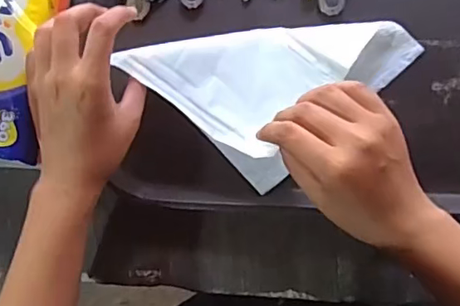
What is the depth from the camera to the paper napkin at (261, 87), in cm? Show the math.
Edges: (113, 54), (422, 52)
Physical size across the line of sight ≈ 24.6 cm
Size in the image = √((422 − 113)² + (54 − 52)²) = 309 px
Focal length ≈ 540 px
Distance from the camera = focal length × physical size ÷ size in the image = 540 × 24.6 ÷ 309 = 43.0 cm
